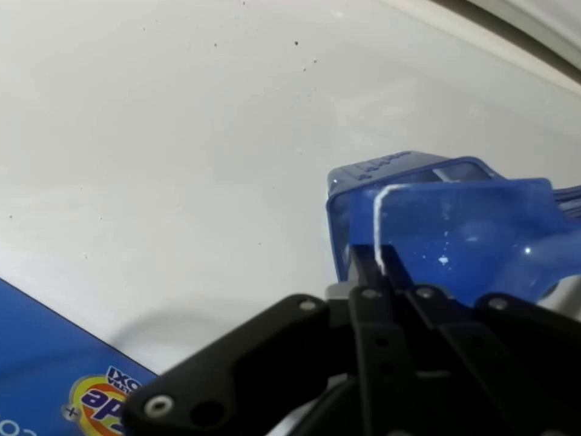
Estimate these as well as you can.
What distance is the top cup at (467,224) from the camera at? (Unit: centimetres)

18.5 centimetres

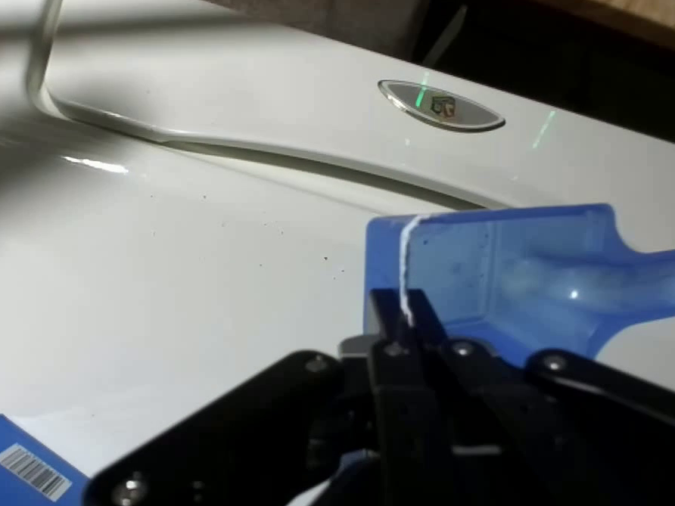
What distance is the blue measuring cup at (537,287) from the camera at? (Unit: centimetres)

19.7 centimetres

